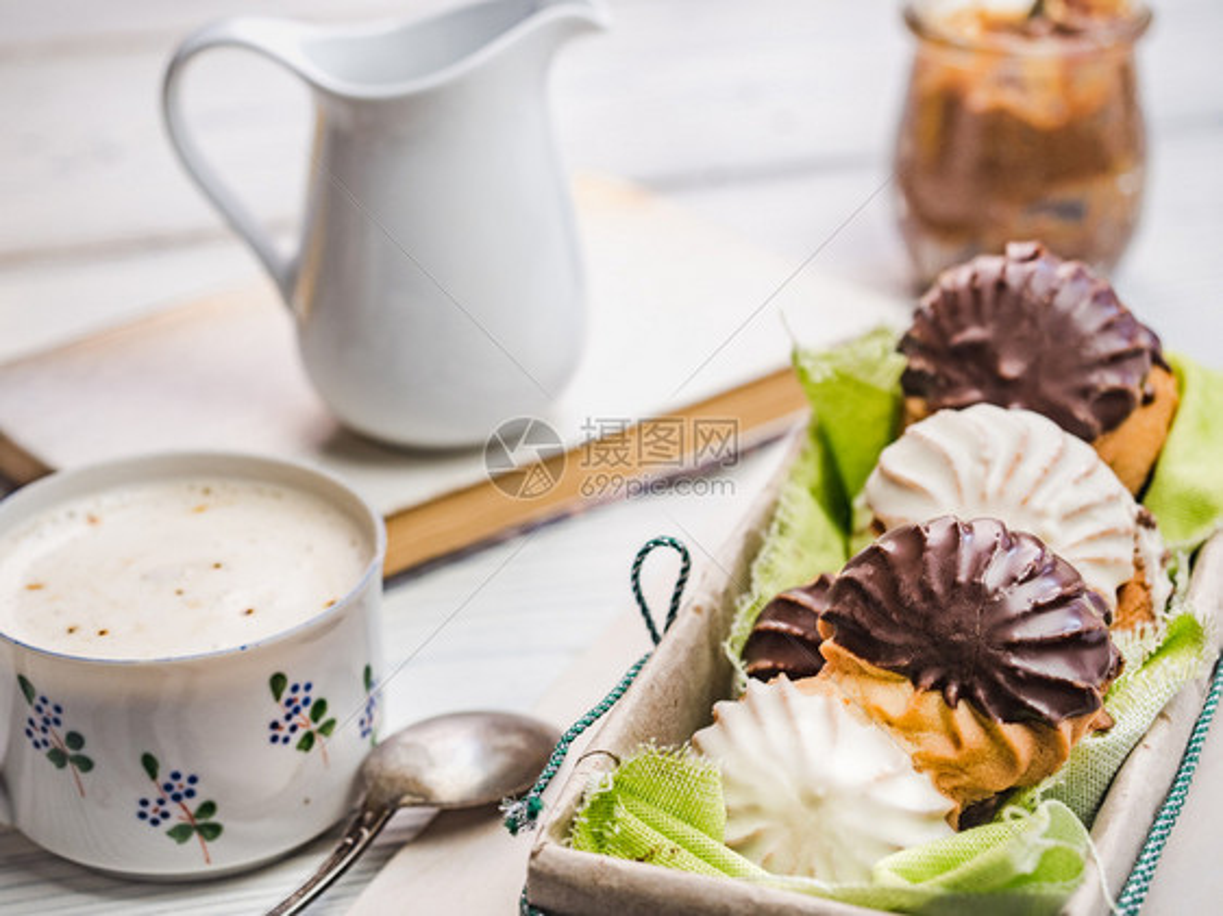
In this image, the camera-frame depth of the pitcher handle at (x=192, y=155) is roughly 0.61m.
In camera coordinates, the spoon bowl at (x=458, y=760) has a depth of 0.50m.
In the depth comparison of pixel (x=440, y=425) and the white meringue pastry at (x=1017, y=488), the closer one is the white meringue pastry at (x=1017, y=488).
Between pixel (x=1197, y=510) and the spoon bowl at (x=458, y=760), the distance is 0.17m.
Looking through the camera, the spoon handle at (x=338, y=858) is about 0.48m away.
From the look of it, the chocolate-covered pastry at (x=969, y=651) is 0.44m from the camera.
